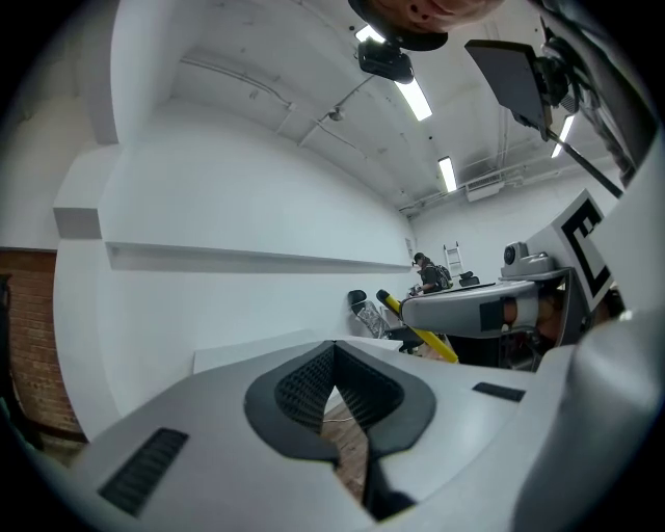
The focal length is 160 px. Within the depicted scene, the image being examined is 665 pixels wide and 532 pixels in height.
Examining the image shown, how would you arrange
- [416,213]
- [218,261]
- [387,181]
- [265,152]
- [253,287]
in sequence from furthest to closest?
1. [416,213]
2. [387,181]
3. [265,152]
4. [253,287]
5. [218,261]

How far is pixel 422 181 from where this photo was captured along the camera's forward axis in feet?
9.979

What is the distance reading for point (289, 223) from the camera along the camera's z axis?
150.0 centimetres

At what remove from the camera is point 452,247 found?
354.4 cm

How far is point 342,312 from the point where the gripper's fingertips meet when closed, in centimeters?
193.3

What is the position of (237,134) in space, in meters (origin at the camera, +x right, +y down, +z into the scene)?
(-0.999, -1.375, 1.192)

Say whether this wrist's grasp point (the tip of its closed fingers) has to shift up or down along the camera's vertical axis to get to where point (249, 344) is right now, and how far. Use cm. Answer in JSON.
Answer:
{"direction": "down", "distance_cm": 54.6}

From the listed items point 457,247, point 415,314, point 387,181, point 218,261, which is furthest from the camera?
point 457,247

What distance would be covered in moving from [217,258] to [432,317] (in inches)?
55.96

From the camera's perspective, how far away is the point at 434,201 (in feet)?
11.726

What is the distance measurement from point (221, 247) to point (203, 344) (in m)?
0.738

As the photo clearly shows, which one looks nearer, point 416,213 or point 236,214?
point 236,214

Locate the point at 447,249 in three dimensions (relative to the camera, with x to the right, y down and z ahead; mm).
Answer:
(3054, -431, 3640)

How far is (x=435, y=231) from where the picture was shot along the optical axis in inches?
151.85

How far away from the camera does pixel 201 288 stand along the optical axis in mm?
967

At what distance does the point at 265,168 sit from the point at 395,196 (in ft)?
9.893

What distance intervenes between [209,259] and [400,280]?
3.466 meters

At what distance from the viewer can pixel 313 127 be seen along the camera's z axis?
1.606 meters

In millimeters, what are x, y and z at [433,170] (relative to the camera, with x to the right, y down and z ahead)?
(2166, -2051, 2724)

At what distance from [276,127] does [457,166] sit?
3611 mm

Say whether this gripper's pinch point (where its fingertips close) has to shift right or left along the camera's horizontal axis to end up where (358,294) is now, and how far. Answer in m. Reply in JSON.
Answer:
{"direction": "right", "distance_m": 0.346}

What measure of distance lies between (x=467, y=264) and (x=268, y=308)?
449.9 cm

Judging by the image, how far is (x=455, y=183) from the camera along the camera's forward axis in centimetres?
241.5

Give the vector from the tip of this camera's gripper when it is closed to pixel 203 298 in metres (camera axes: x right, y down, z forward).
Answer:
(-0.983, 0.193, 0.854)

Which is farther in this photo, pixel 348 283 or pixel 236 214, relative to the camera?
pixel 348 283

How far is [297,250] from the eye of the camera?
1510 mm

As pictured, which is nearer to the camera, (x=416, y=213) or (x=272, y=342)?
(x=272, y=342)
